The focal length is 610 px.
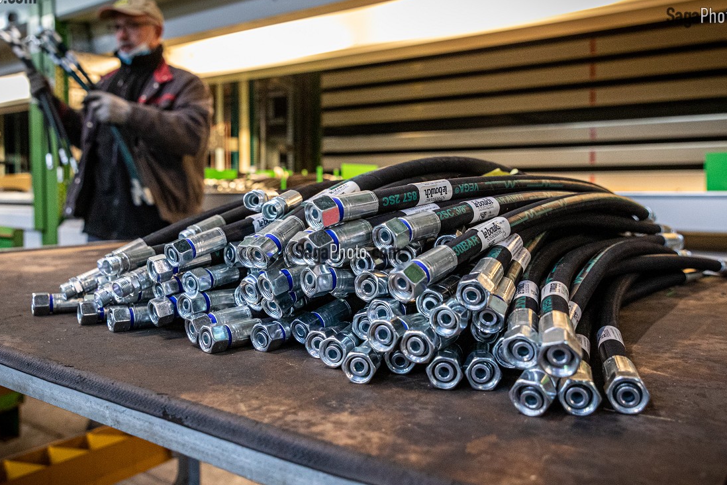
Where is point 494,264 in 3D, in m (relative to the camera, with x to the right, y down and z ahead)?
(0.16, 0.03, 0.76)

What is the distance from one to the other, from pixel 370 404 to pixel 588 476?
24cm

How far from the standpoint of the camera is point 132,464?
1989mm

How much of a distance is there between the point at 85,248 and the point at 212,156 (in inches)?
136

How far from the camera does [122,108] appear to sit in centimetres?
222

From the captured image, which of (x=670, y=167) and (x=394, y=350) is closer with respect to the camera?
(x=394, y=350)

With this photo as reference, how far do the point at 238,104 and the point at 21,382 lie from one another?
4.74 meters

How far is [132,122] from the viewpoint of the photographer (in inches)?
89.9

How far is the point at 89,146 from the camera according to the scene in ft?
8.58

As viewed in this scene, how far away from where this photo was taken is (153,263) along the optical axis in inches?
37.9

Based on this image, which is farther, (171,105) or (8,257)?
(171,105)

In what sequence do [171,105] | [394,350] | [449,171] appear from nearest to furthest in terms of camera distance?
[394,350]
[449,171]
[171,105]

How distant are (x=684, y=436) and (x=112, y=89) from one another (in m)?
2.74

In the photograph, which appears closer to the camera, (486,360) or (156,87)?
(486,360)

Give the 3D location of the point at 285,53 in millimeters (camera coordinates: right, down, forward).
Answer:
(-451, -1094, 3558)

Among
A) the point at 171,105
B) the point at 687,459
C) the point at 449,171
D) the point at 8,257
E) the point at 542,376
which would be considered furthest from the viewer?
the point at 171,105

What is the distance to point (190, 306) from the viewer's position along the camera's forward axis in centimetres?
93

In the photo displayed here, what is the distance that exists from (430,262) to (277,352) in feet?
0.92

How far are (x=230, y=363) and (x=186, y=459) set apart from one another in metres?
1.43

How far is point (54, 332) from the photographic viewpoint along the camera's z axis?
934 millimetres

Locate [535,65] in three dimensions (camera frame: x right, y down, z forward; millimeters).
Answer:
(1081, -1111, 3900)

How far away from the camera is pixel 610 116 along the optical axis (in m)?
3.66

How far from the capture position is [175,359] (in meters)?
0.81
